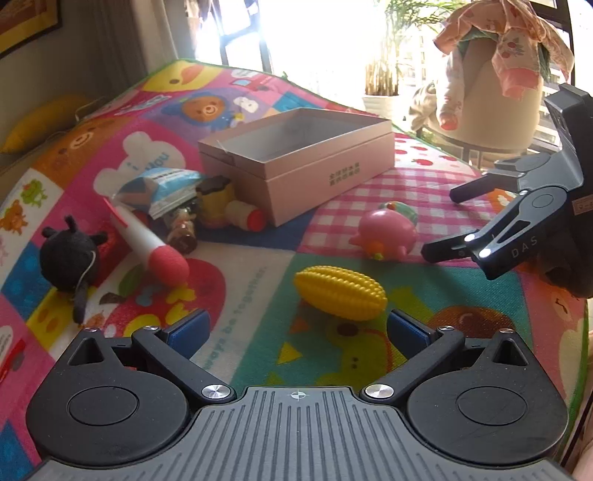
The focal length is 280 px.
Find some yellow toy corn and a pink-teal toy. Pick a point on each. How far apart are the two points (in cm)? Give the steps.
Yellow toy corn: at (343, 293), depth ≈ 16.6 cm
Pink-teal toy: at (388, 236), depth ≈ 19.9 cm
Offset across the image ≈ 5.4 cm
Depth offset = 19.9 - 16.6 = 3.3 cm
Total distance = sqrt(offset across the image^2 + depth offset^2) = sqrt(5.4^2 + 3.3^2) = 6.3 cm
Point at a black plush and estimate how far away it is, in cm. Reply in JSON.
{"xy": [69, 262], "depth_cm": 21.4}
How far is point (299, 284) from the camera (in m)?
0.18
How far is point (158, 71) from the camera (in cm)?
58.9
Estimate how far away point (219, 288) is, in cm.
22.1
